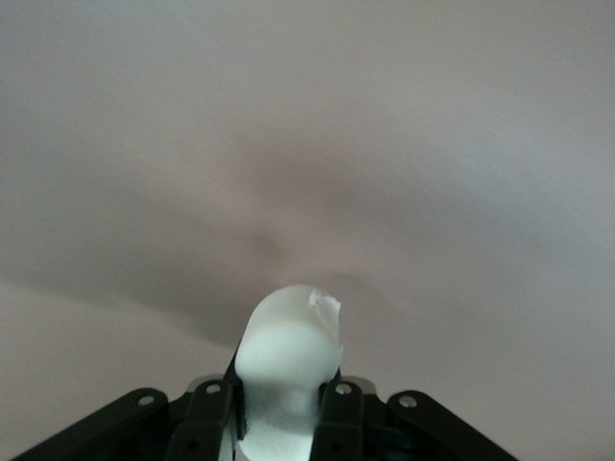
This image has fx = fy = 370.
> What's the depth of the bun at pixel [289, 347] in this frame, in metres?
0.121
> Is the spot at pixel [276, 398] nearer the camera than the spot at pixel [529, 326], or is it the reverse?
spot at pixel [276, 398]
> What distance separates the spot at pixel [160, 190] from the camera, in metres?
0.161
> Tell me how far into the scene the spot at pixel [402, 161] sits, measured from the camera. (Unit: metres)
0.161
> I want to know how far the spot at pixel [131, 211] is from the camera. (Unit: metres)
0.164
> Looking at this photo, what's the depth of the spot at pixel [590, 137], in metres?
0.161
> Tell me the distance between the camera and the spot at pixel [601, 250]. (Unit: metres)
0.182
